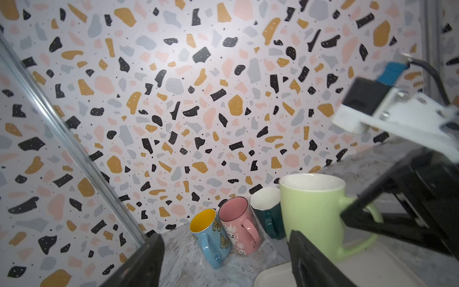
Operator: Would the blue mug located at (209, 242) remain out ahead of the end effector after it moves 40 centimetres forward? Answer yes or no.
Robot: no
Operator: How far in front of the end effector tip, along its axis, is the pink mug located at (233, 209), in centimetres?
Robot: 28.0 centimetres
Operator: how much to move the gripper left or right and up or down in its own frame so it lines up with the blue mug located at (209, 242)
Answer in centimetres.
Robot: left 4.1 centimetres; down 29.5 centimetres
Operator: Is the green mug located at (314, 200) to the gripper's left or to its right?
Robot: right
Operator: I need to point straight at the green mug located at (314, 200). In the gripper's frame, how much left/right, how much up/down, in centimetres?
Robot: right 10.9 centimetres; down 5.1 centimetres
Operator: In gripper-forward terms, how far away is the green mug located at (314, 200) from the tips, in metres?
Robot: 0.087 metres
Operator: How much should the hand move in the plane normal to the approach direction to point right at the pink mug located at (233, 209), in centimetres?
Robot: right 2.3 centimetres; down 26.0 centimetres
